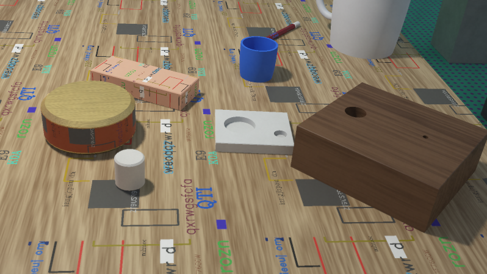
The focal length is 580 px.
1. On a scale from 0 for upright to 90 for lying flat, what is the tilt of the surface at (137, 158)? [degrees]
89°
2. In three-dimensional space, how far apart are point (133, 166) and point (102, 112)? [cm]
8cm
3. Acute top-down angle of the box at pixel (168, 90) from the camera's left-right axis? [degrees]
22°
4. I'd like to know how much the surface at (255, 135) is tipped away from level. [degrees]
0°
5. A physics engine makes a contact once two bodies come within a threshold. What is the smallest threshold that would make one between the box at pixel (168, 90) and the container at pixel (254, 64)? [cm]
6cm
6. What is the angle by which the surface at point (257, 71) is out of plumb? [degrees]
5°
